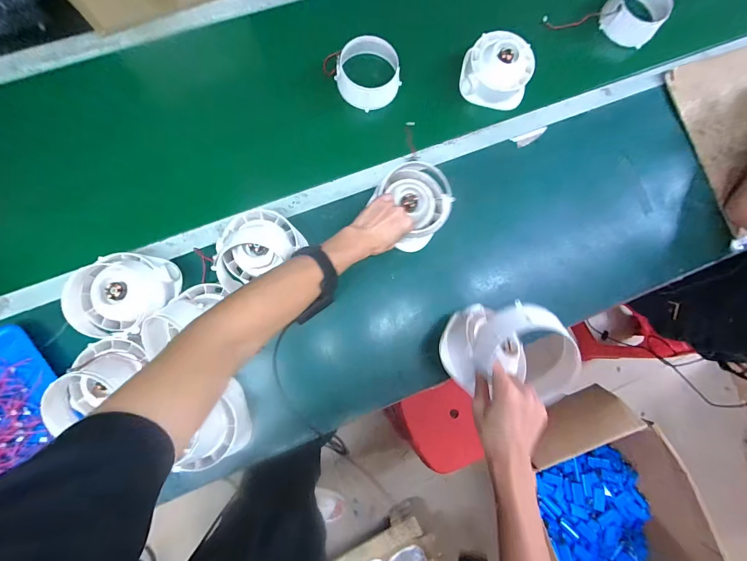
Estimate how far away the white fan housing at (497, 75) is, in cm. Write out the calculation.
Edges: (497, 30), (497, 110)
Actual span ≈ 16.3 cm
Span in the image = 110 − 30 = 80 px
Focal length ≈ 320 px
Distance from the camera = focal length × actual span / span in the image = 320 × 16.3 / 80 = 65.2 cm
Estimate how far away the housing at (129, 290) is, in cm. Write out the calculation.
Edges: (66, 321), (171, 261)
Actual span ≈ 20.6 cm
Span in the image = √((171 − 66)² + (321 − 261)²) = 121 px
Distance from the camera = focal length × actual span / span in the image = 320 × 20.6 / 121 = 54.5 cm
